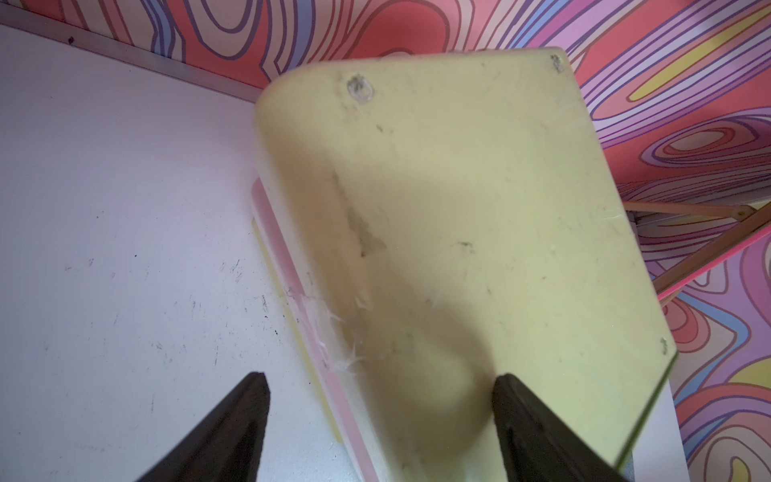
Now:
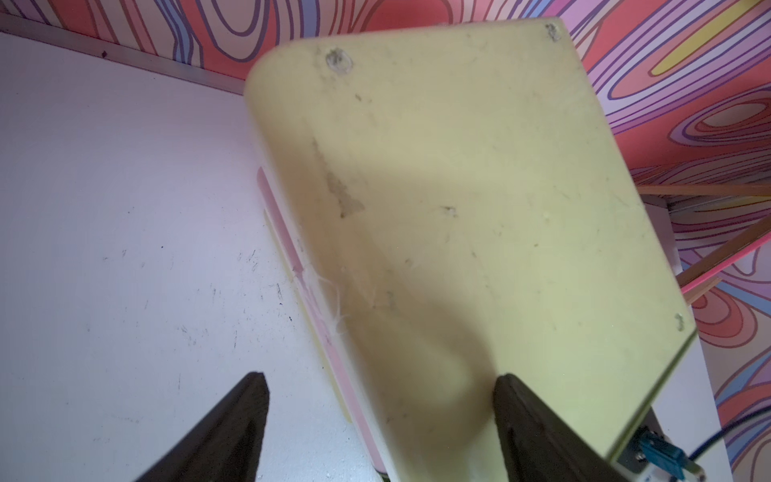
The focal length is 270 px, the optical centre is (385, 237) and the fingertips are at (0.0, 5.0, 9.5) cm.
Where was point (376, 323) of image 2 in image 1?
[396, 368]
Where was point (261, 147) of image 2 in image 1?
[270, 171]
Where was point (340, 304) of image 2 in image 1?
[356, 346]
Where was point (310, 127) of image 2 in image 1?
[330, 159]
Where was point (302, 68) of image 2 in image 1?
[322, 95]
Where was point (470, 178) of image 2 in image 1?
[484, 207]
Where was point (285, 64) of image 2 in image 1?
[305, 90]
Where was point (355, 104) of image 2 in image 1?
[376, 135]
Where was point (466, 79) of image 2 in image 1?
[479, 106]
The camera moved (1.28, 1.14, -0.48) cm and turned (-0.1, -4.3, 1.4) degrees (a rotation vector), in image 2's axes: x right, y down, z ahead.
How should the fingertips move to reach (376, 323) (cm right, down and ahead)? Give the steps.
Same point in image 1: (396, 368)
Lens distortion: small
Without the rotation = (396, 368) rotated by (0.1, 4.3, -1.4) degrees = (420, 368)
Parallax in y = 368 - 323 = 45 px
Pixels from centre = 368 - 237 = 131 px
Depth = (focal length * move down - pixels from centre * move ahead) / parallax = (270 * 1.14 - 131 * (-0.48)) / 45 = (307.8 - (-62.88)) / 45 = 370.68 / 45 = 8.2 cm
Right of the camera ~ -0.3 cm
Down from the camera ~ 2.4 cm
From the fingertips = (right, down, depth) - fingertips = (-0.3, 2.4, 8.2) - (0.0, 5.0, 9.5) = (-0.3, -2.6, -1.3) cm
Would closing now pinch that exact spot? no
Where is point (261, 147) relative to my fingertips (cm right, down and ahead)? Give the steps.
Same point in image 1: (270, 171)
Lens distortion: small
Without the rotation = (270, 171) rotated by (0.1, 4.3, -1.4) degrees = (292, 175)
Parallax in x = 292 - 261 = 31 px
Pixels from centre = 292 - 385 = -93 px
Depth = (focal length * move right - pixels from centre * move ahead) / parallax = (270 * 1.28 - (-93) * (-0.48)) / 31 = (345.6 - 44.64) / 31 = 300.96 / 31 = 9.7 cm
Right of the camera = (x - centre x) * depth / focal length = (261 - 385) * 9.7 / 270 = -4.5 cm
Down from the camera = (y - centre y) * depth / focal length = (147 - 237) * 9.7 / 270 = -3.2 cm
From the fingertips = (right, down, depth) - fingertips = (-4.5, -3.2, 9.7) - (0.0, 5.0, 9.5) = (-4.5, -8.2, 0.2) cm
Would closing now pinch that exact spot? no
